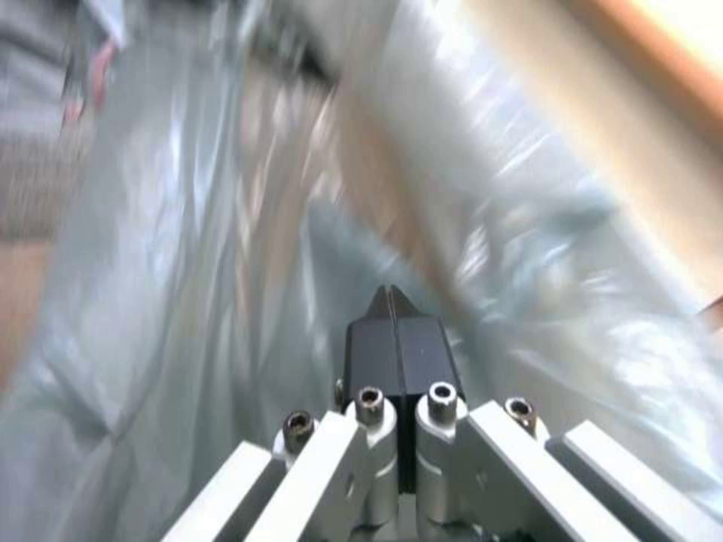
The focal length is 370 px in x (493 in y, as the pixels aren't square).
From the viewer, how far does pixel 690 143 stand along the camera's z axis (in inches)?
10.89

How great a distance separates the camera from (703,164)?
0.272 m

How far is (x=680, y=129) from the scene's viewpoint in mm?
279
